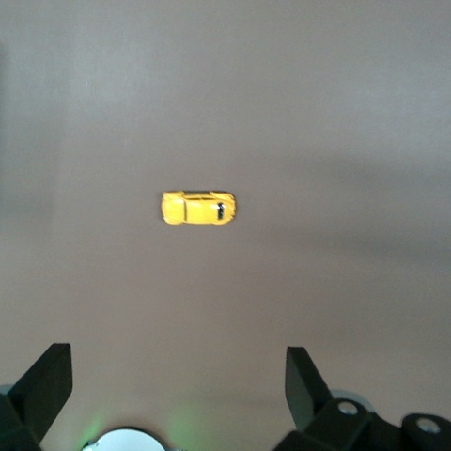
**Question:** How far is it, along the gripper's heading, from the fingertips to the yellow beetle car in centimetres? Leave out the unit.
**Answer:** 36.8

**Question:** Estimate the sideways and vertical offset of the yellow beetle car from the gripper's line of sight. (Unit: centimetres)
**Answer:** right 0.6 / up 6.1

